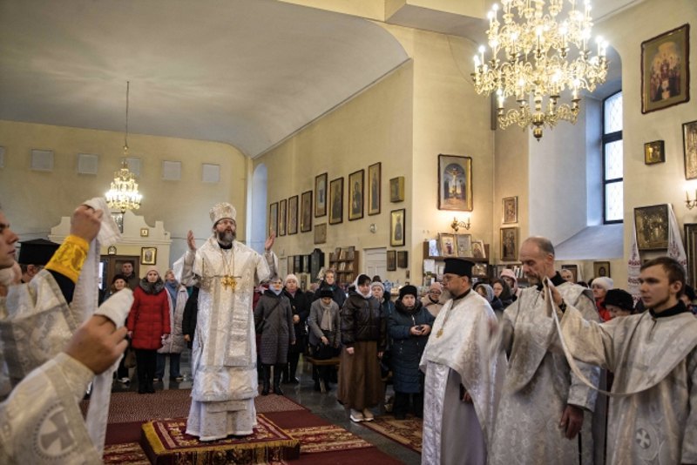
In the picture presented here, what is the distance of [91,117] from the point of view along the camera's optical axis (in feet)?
76.9

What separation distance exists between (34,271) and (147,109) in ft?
56.5

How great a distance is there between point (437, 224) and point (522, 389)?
35.3ft

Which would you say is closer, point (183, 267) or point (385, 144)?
point (183, 267)

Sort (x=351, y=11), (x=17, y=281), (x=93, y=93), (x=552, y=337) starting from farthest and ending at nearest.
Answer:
1. (x=93, y=93)
2. (x=351, y=11)
3. (x=552, y=337)
4. (x=17, y=281)

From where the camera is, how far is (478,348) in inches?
203

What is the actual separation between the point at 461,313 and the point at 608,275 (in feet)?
26.8

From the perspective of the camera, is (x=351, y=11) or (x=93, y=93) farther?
(x=93, y=93)

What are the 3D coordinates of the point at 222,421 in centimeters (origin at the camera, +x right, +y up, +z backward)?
(-124, -186, -646)

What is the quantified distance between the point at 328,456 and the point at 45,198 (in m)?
20.9

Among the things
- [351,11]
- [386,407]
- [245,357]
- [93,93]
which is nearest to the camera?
[245,357]

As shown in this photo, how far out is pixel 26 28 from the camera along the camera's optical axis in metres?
15.8

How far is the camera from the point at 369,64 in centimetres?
1633

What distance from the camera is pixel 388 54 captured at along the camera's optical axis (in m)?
15.5

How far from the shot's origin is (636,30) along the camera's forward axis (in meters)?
11.9

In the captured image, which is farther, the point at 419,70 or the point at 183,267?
the point at 419,70

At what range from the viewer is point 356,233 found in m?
17.3

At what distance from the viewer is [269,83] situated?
1934cm

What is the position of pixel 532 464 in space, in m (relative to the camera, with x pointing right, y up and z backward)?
(1.16, -1.46, -4.15)

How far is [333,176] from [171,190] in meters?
9.48

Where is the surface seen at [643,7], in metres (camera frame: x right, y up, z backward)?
(5.29, 4.04, -11.80)

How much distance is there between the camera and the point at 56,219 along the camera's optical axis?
79.6ft

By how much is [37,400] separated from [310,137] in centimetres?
1939
